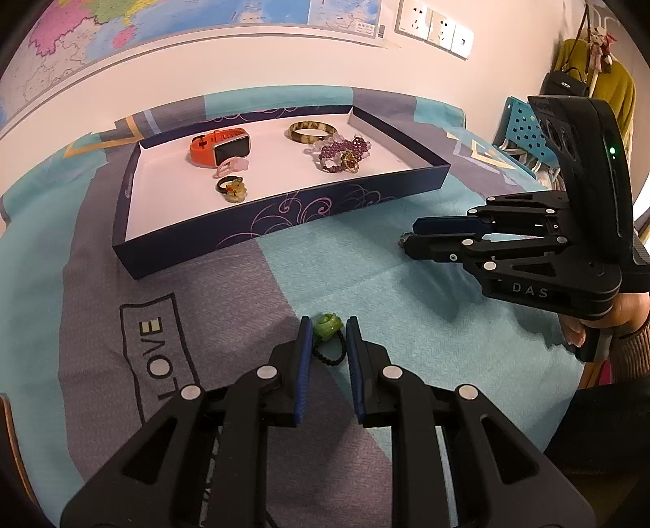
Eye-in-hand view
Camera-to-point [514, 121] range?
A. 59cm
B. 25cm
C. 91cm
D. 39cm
A
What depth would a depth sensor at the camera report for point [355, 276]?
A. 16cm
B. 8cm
A
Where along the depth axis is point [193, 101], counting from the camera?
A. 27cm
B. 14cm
A
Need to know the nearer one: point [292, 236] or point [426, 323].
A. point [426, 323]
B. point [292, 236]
A
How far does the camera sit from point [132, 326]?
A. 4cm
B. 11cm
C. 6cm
B
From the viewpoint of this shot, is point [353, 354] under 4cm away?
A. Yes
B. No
B
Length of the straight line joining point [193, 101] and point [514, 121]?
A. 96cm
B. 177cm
A
